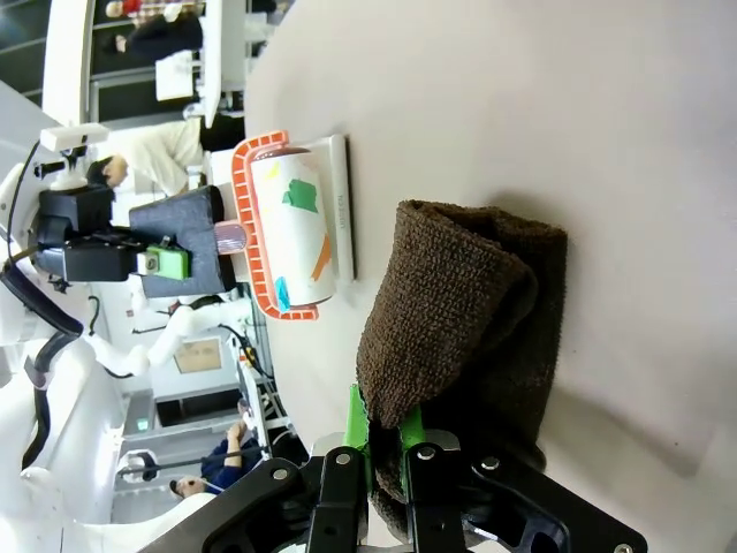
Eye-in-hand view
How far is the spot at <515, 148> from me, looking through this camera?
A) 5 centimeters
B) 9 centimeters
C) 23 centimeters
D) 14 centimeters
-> D) 14 centimeters
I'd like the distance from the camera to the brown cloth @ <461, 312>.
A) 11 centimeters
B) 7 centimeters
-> A) 11 centimeters
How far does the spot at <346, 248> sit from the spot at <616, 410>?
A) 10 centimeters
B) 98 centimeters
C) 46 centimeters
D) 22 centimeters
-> D) 22 centimeters
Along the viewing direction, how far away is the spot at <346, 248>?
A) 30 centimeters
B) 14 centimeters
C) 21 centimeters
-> A) 30 centimeters
